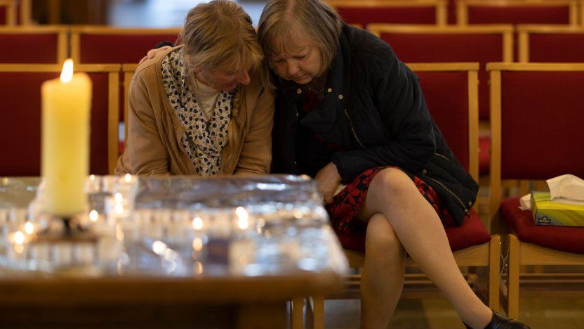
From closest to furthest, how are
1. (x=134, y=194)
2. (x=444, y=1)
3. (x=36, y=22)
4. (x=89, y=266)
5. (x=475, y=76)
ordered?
(x=89, y=266) → (x=134, y=194) → (x=475, y=76) → (x=444, y=1) → (x=36, y=22)

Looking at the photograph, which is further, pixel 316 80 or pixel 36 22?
pixel 36 22

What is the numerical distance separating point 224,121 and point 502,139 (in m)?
1.11

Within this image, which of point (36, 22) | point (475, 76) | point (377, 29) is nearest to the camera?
point (475, 76)

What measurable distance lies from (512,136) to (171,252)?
2966mm

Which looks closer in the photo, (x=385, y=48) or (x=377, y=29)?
(x=385, y=48)

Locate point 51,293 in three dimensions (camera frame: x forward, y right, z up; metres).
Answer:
(1.68, -0.24, -0.13)

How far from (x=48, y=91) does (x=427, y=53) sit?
4478mm

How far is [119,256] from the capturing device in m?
1.85

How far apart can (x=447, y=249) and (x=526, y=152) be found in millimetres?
1078

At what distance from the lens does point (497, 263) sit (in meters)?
4.08

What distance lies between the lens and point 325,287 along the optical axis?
1712 mm

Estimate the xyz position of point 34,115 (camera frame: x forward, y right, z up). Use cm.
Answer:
(471, -72, 14)

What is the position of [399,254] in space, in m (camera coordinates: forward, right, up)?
(3.84, 0.24, -0.21)

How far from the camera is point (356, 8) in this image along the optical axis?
26.6ft

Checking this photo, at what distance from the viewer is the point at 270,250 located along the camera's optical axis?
6.22 ft

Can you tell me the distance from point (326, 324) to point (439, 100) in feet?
2.65

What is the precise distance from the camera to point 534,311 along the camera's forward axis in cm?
533

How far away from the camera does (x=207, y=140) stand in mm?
3958

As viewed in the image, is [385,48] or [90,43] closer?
[385,48]

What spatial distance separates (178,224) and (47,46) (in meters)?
4.26

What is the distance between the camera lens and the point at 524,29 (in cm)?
670

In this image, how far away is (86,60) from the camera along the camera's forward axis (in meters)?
6.18
